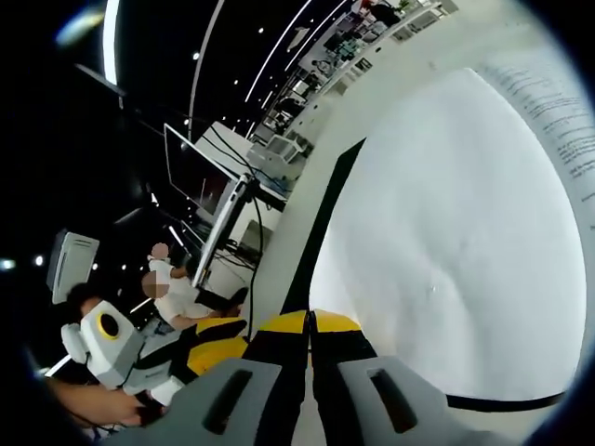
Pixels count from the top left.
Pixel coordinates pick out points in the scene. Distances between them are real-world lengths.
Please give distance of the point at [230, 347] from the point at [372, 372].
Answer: Looks like 10.2 centimeters.
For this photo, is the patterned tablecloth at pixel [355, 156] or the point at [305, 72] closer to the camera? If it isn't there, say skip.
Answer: skip
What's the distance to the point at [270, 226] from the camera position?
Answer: It's 192.4 centimeters away.
